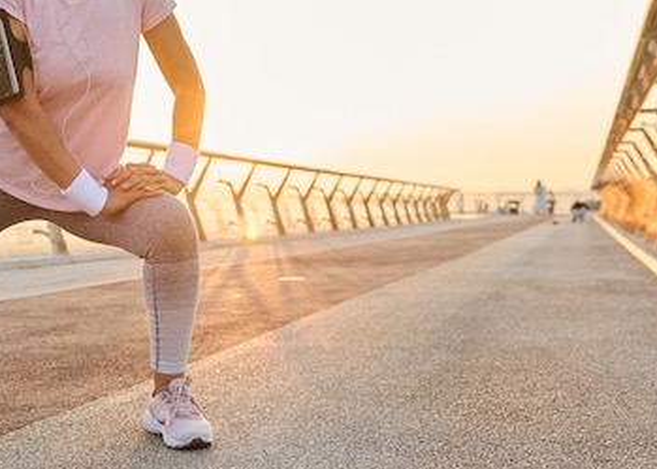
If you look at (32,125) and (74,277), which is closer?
(32,125)

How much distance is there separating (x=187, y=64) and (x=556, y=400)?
1.58m

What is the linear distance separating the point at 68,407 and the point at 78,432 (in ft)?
1.01

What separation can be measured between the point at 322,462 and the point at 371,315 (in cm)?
283

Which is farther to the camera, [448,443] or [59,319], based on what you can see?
[59,319]

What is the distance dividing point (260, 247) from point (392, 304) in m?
8.74

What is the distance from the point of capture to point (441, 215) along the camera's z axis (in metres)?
52.6

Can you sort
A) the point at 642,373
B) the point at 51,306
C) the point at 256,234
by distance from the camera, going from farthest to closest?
the point at 256,234
the point at 51,306
the point at 642,373

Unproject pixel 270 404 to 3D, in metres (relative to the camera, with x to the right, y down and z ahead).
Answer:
(-0.19, 0.54, 2.55)

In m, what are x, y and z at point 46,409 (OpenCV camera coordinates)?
(-0.89, 0.55, 2.42)

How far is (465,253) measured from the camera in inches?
464

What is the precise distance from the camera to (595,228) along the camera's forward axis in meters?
26.9

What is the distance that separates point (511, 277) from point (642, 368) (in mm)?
4284

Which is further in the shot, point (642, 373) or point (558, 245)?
point (558, 245)

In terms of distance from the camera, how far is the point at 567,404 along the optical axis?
102 inches

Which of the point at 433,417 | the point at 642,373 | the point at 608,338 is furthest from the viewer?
the point at 608,338

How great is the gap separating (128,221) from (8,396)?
0.96 meters

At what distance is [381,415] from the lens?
95.2 inches

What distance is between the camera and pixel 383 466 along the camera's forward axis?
1917 mm

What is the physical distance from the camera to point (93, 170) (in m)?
2.06

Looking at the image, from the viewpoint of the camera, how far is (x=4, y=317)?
4548 mm

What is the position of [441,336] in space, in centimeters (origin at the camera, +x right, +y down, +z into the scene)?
(55, 50, 401)

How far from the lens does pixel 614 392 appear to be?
2780mm
